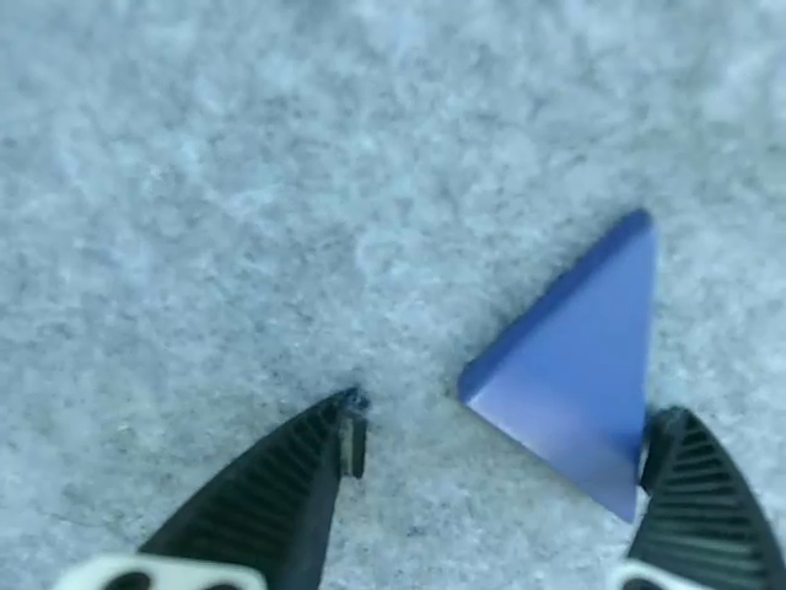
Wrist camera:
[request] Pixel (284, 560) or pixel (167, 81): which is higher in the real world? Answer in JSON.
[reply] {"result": "pixel (284, 560)"}
